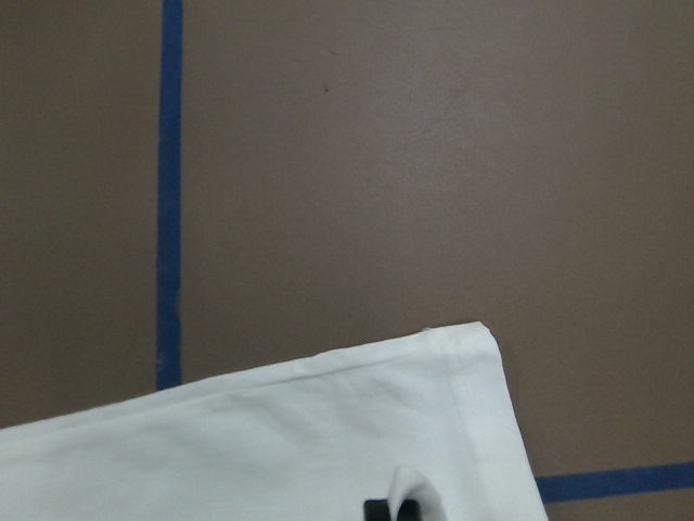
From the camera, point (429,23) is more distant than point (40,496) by 7 cm.
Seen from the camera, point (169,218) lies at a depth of 22 cm.
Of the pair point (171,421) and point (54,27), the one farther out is point (54,27).
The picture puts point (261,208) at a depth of 23 cm.
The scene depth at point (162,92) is 24 cm.
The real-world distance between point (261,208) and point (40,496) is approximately 14 cm.
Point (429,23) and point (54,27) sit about 19 cm from each other.
